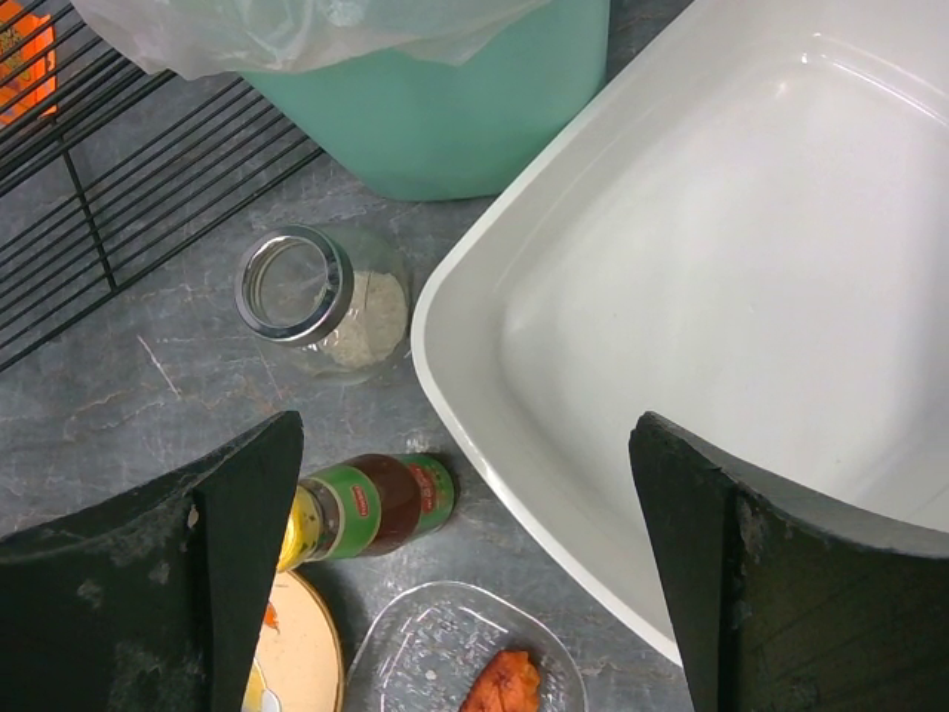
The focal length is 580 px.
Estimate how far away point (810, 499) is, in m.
0.09
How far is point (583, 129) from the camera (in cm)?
31.9
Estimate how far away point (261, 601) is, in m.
0.12
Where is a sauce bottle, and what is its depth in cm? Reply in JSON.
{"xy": [364, 505], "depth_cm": 25.5}
